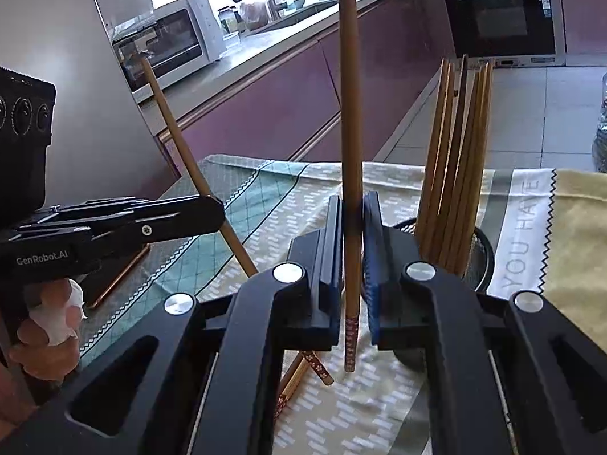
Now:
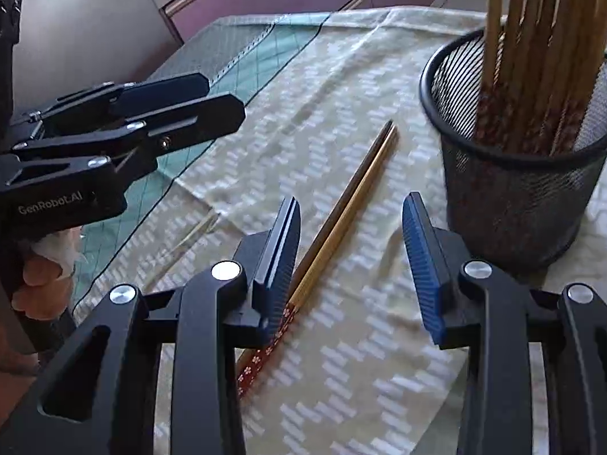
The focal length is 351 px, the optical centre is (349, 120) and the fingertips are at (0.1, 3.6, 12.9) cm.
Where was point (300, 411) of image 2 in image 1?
out of view
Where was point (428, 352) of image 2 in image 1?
[377, 423]
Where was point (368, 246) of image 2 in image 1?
[336, 357]
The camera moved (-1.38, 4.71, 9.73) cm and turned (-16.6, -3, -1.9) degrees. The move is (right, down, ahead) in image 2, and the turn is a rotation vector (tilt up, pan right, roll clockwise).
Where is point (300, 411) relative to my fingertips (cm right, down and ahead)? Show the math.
In image 1: out of view, so can't triangulate
Estimated depth ≈ 13.1 cm
Right of the camera ≈ -2.5 cm
Down from the camera ≈ 14.8 cm
From the fingertips = (right, down, depth) - fingertips = (-2.5, 14.8, 13.1) - (0.1, 3.6, 12.9) = (-2.6, 11.2, 0.2) cm
If I closed now, would that point be between the fingertips? no
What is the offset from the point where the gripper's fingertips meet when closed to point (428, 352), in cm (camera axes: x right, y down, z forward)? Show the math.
In image 1: (377, 423)
Lens distortion: too large to triangulate
Estimated depth ≈ 14.2 cm
Right of the camera ≈ 3.9 cm
Down from the camera ≈ 11.5 cm
From the fingertips = (right, down, depth) - fingertips = (3.9, 11.5, 14.2) - (0.1, 3.6, 12.9) = (3.8, 7.9, 1.3) cm
If I closed now, would that point be between the fingertips? no
